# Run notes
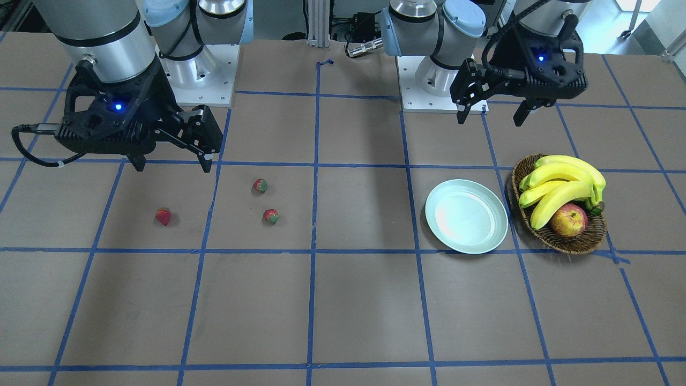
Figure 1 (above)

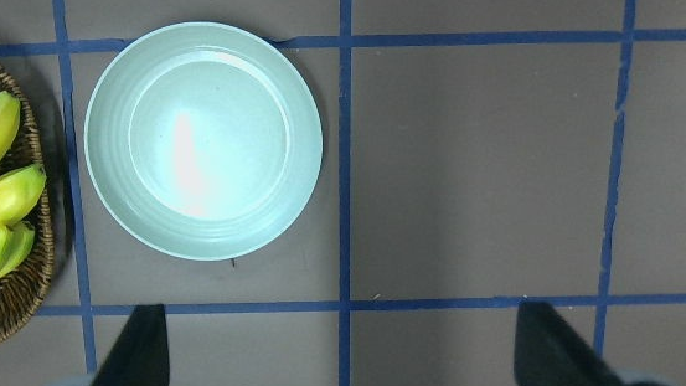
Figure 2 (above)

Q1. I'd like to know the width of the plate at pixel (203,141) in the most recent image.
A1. The width across the plate at pixel (203,141) in the most recent image works out to 0.197 m.

